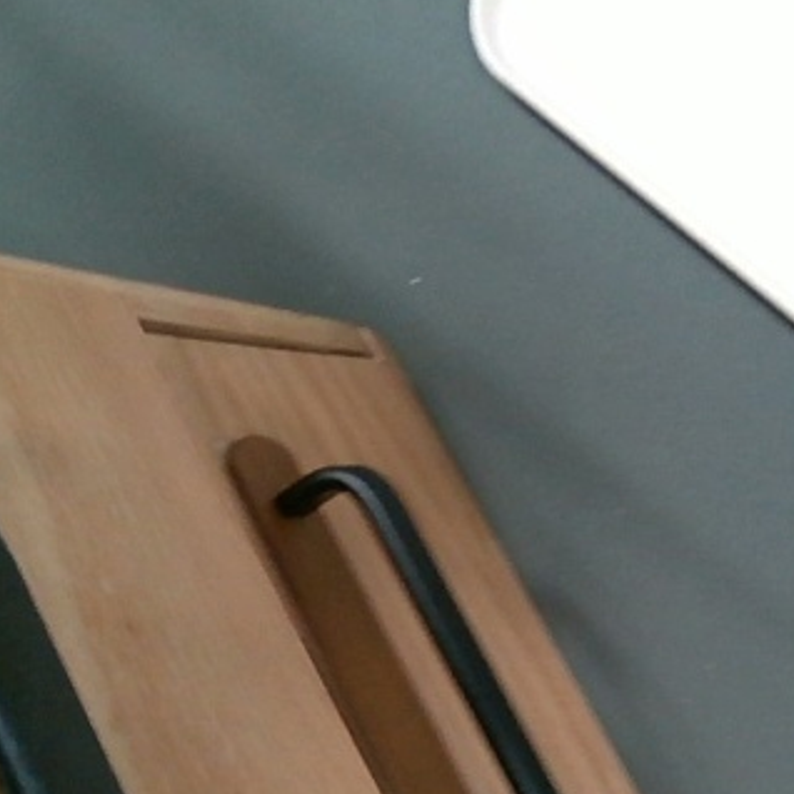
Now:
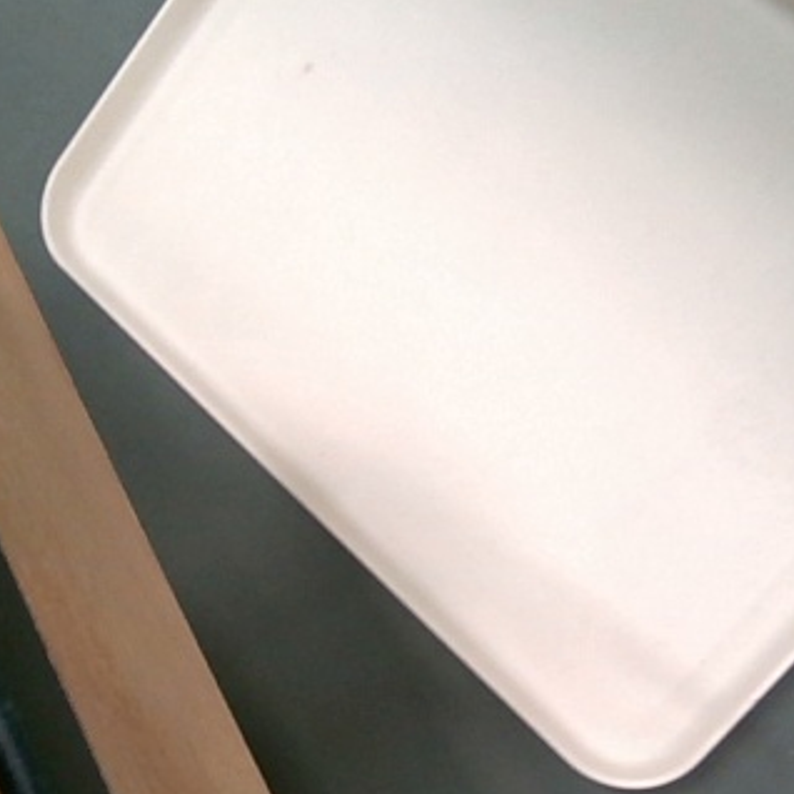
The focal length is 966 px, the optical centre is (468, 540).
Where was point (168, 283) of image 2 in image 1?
[634, 80]
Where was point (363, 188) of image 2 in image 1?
out of view
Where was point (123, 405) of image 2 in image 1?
[574, 236]
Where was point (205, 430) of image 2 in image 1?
[684, 260]
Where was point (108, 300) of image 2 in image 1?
[555, 108]
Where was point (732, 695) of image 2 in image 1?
out of view
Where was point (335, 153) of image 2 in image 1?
out of view
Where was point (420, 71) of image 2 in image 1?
out of view
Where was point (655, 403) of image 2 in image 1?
out of view
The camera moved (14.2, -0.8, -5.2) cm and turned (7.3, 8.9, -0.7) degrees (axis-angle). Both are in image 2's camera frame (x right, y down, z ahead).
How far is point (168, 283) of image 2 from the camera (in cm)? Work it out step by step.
Match in image 1: (634, 80)
Lens distortion: small
With the camera's turn undone = (634, 80) rotated by (-7.3, -8.9, 0.7) degrees = (482, 230)
Disparity in x = 482 - 168 = 314 px
Pixels from centre = 482 - 468 = 14 px
Depth = (focal length * move right - pixels from centre * move ahead) / disparity = (966 * 14.2 - 14 * (-5.2)) / 314 = (13717.2 - (-72.8)) / 314 = 13790 / 314 = 43.9 cm
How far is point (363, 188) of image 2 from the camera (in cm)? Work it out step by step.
Match in image 1: out of view, so can't triangulate
Depth by eye: about 40.8 cm
